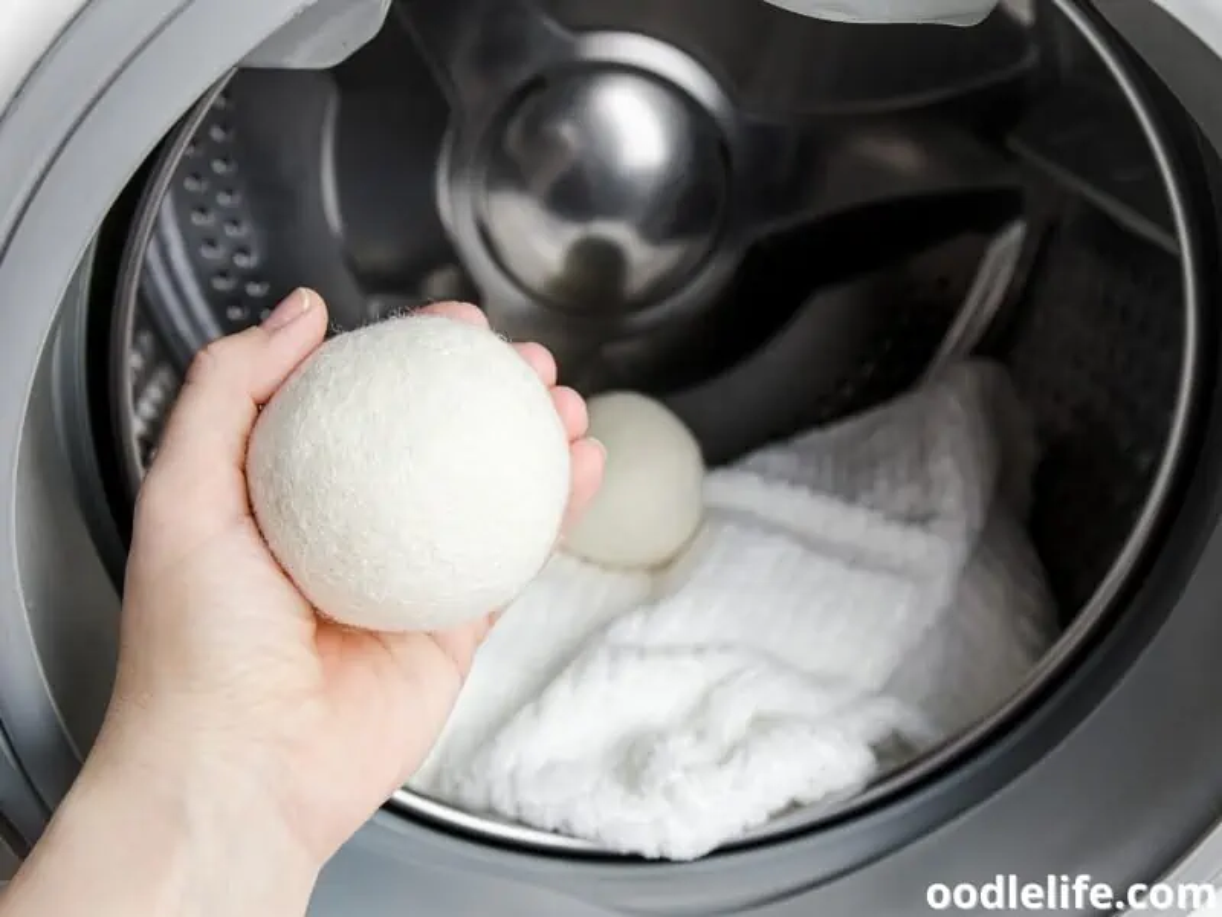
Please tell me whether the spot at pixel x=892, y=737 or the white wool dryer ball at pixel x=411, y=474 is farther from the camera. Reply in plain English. The spot at pixel x=892, y=737, by depth.
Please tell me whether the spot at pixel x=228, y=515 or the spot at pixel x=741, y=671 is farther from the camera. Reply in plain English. The spot at pixel x=741, y=671, by depth.
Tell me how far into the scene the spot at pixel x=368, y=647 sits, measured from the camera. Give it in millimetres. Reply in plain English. The spot at pixel x=368, y=647 sits about 466 millimetres away.
